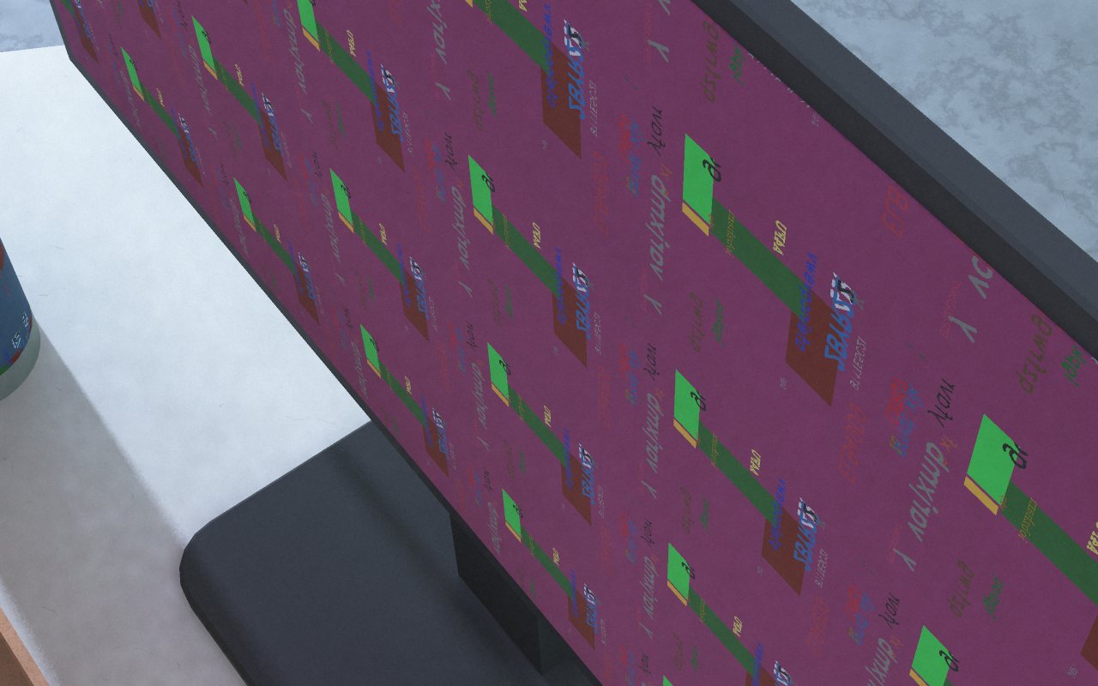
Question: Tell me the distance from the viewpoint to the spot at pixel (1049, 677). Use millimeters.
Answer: 360 mm

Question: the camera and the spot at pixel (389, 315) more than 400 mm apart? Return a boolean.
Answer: True

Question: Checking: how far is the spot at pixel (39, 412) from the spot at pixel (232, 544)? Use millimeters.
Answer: 116 mm

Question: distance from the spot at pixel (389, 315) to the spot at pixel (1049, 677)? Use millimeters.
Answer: 294 mm

